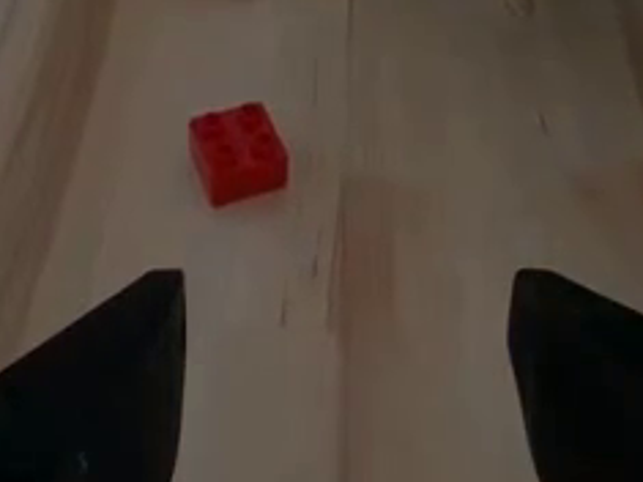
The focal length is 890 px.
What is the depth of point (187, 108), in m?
0.390
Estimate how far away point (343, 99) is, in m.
0.396
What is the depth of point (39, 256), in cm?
33.7
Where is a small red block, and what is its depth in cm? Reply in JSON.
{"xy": [239, 151], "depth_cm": 34.9}
